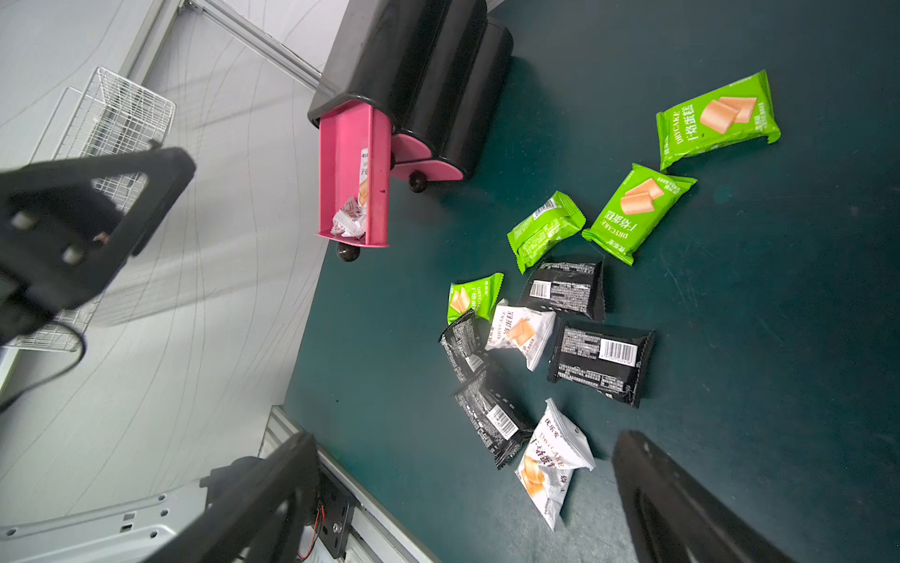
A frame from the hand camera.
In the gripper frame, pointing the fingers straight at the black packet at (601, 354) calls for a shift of 11.6 centimeters right and 8.2 centimeters down.
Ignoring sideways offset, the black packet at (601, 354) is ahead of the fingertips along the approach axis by 14.3 centimeters.
